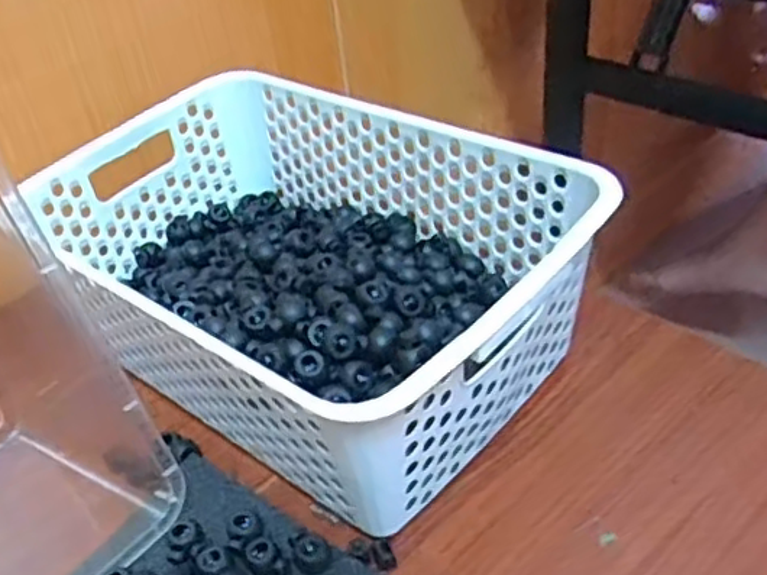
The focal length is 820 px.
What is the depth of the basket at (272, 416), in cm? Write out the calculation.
Edge pixels: (69, 152), (490, 443)
Real size: about 29.7 cm
Size in pixels = sqrt((490 - 69)^2 + (443 - 152)^2) = 512 px
Distance = focal length * real size / size in pixels = 820 * 29.7 / 512 = 47.6 cm
